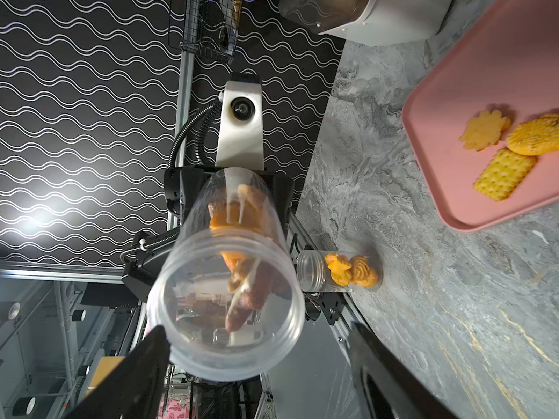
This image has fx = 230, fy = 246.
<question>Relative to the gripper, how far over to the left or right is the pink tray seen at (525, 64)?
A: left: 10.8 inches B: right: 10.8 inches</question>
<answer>B</answer>
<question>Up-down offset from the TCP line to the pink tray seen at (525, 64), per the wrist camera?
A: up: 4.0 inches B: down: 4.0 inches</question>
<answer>A</answer>
